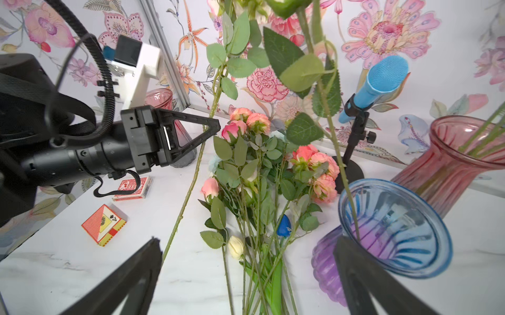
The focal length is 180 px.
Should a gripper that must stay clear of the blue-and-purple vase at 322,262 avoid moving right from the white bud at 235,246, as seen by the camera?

yes

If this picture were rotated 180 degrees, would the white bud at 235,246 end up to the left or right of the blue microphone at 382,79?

right

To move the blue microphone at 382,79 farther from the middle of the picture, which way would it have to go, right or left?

right

